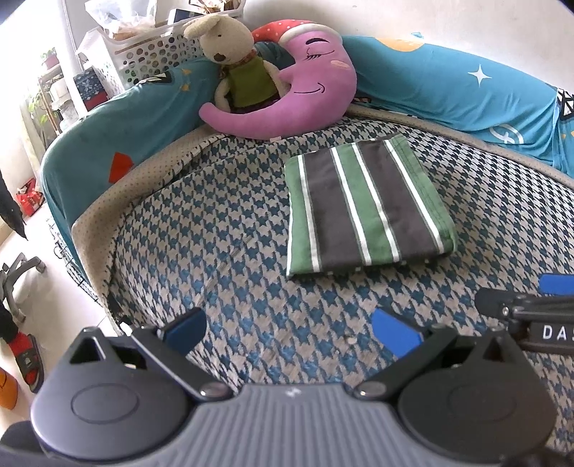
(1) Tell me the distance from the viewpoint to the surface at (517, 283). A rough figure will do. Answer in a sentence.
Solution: The camera is 218 millimetres from the surface at (517, 283).
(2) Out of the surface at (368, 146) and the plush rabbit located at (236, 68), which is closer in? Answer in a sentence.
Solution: The surface at (368, 146) is nearer.
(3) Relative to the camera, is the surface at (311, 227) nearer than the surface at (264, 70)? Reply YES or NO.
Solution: YES.
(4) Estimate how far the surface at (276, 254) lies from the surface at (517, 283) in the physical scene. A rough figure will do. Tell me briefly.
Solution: ~283 millimetres
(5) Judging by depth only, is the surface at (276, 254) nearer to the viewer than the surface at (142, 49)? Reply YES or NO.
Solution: YES.
